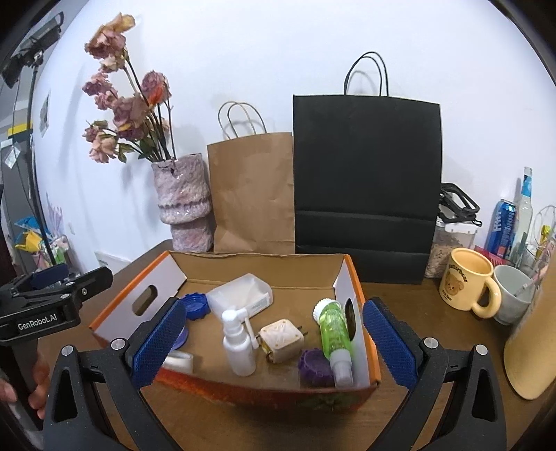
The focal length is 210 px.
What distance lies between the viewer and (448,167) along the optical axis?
32.2cm

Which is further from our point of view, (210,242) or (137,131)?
(210,242)

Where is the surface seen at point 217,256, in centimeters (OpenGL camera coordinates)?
(-9.8, -3.7, -35.5)

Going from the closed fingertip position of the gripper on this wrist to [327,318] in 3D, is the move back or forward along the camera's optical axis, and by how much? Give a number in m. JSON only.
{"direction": "forward", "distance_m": 0.110}

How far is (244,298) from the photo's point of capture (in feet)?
0.941

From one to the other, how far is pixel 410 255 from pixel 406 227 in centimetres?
5.3

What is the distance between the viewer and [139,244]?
2.327ft

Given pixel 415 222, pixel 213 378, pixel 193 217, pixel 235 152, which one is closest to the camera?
pixel 213 378

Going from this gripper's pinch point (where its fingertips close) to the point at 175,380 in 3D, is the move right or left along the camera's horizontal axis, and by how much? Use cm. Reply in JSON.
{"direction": "left", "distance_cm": 10.0}

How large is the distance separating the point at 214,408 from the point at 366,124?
16.59 inches

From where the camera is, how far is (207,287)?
0.372 meters

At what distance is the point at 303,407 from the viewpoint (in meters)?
0.149

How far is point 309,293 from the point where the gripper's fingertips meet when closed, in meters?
0.228

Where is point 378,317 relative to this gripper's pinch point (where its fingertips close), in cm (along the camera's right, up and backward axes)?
(4.9, -0.3, 4.0)

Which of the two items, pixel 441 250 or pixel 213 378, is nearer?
pixel 213 378

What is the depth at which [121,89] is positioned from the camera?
1.488 feet

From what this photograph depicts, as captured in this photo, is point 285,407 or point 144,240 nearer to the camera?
point 285,407

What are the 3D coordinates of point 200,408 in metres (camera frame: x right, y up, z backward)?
(-0.080, -0.187, -0.163)

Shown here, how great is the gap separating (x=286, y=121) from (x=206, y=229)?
309mm

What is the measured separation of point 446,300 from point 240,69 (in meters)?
0.616

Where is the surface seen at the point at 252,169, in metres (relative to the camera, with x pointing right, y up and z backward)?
(-0.044, 0.128, -0.400)

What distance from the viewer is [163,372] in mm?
154

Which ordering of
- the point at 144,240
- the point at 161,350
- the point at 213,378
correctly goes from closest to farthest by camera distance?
the point at 161,350, the point at 213,378, the point at 144,240

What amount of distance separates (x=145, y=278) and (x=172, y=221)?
0.170m

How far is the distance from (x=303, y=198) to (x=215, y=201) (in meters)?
0.224

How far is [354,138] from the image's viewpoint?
0.286 m

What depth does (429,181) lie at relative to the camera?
10.33 inches
